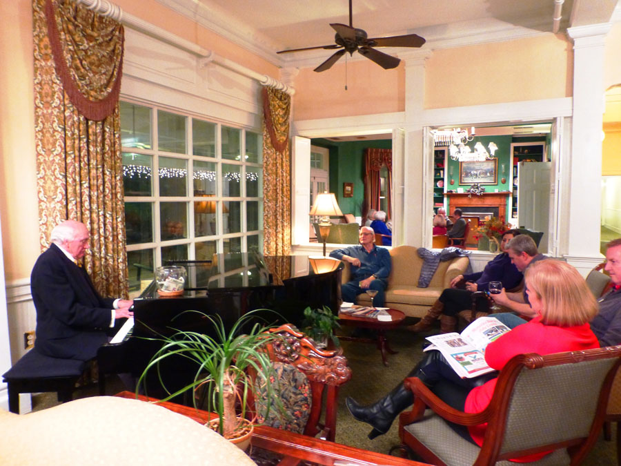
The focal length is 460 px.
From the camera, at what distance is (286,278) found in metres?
3.16

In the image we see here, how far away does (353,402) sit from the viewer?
2.35 metres

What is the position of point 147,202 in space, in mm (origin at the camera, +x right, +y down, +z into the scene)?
(-1514, -282, 4230)

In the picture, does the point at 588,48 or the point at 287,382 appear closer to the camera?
the point at 287,382

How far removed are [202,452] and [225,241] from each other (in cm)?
520

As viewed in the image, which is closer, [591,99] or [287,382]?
[287,382]

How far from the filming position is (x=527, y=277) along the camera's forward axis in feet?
6.71

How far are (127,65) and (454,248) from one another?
3986 mm

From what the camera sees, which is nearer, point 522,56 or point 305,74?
point 522,56

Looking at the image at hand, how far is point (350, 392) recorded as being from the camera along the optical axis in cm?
338

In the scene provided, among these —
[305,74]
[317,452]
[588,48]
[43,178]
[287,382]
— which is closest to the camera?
[317,452]

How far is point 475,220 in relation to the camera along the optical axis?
11070 millimetres

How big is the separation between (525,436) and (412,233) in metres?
4.20

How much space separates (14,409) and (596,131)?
5.50 meters

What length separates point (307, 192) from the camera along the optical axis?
650 cm

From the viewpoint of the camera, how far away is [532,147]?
1145cm

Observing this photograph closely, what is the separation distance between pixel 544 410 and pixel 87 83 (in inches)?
136

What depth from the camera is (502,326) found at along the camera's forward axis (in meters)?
2.33

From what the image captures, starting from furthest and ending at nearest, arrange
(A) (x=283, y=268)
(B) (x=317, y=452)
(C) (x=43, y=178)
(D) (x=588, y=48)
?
(D) (x=588, y=48) > (A) (x=283, y=268) > (C) (x=43, y=178) > (B) (x=317, y=452)

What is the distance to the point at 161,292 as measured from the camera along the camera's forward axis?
2617 mm

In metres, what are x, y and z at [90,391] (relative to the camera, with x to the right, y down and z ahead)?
(-1.62, 1.16, 3.36)

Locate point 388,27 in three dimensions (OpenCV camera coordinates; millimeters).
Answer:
(890, -2356, 5227)

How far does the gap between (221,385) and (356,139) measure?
405 inches
